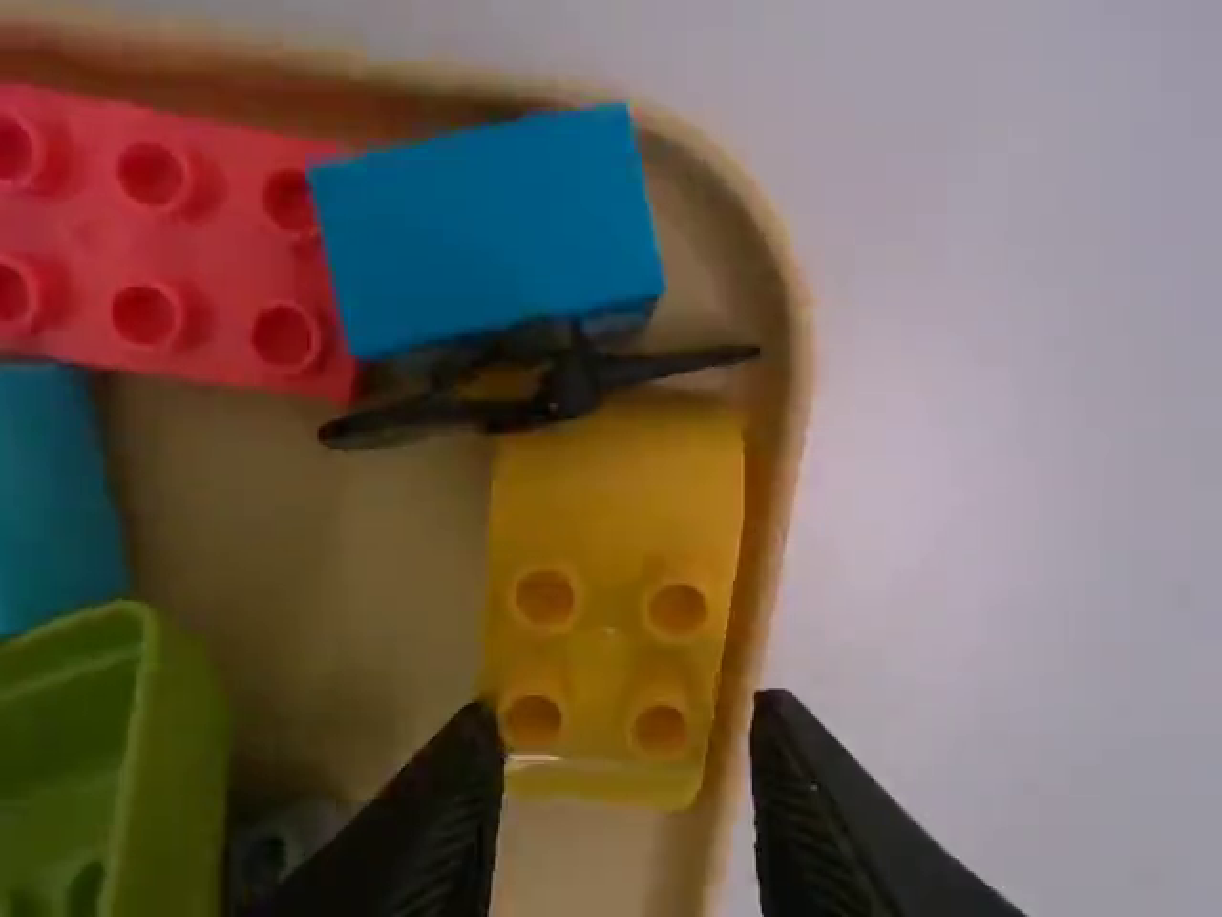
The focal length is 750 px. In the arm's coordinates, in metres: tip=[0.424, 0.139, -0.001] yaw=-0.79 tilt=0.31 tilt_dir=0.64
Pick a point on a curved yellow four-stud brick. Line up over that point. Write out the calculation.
Curved yellow four-stud brick: at (615, 575)
Going straight down, the gripper lands at: (631, 735)
Offset right in the image ≈ -0.002 m
Offset up in the image ≈ 0.021 m
Image right, in the arm's axes = (cos(yaw), sin(yaw)) = (cos(-0.79), sin(-0.79)) = (0.704, -0.710)
Image up, in the arm's axes = (-sin(yaw), cos(yaw)) = (0.710, 0.704)
Move = offset right * image right + offset up * image up = -0.002 * (0.704, -0.710) + 0.021 * (0.710, 0.704) = (0.014, 0.016) m
Goal = tip + move = (0.424, 0.139) + (0.014, 0.016) = (0.438, 0.155) m
Distance to move = sqrt(0.014^2 + 0.016^2) = 0.021 m
Lined up to begin with (within 0.02 m)? 0.021 >= 0.02, so no
